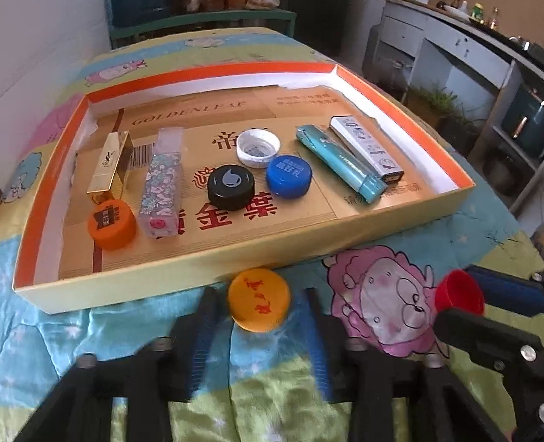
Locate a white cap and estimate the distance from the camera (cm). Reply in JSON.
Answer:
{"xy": [258, 145], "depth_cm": 18.0}

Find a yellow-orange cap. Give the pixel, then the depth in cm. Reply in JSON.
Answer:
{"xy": [260, 299], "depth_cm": 11.3}

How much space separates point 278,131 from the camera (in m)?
0.208

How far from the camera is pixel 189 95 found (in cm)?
25.0

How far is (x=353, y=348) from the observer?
7.4cm

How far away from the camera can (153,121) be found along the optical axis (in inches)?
8.41

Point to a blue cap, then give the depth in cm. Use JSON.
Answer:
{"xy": [288, 175], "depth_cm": 16.1}

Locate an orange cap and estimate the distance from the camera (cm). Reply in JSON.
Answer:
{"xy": [112, 223], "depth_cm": 12.7}

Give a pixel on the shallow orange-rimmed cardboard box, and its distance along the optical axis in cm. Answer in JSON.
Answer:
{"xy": [224, 258], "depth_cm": 10.8}

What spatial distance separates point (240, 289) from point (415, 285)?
0.332 ft

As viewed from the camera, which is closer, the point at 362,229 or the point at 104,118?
the point at 362,229

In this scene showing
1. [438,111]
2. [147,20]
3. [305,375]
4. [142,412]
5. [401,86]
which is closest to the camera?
[142,412]

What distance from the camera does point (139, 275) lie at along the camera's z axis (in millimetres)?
97

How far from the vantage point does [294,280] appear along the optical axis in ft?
0.434

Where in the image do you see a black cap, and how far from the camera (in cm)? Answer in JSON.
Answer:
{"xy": [231, 186], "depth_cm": 15.2}

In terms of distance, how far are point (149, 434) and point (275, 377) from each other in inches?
2.82

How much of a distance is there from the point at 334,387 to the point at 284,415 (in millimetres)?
45

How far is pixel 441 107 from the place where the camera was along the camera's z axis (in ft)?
3.396

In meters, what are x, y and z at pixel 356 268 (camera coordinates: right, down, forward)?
(0.047, 0.026, 0.137)

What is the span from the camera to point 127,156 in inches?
6.50

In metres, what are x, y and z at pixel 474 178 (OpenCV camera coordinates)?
(0.219, -0.047, 0.218)

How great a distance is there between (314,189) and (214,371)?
4.95 inches

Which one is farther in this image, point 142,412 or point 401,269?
point 401,269
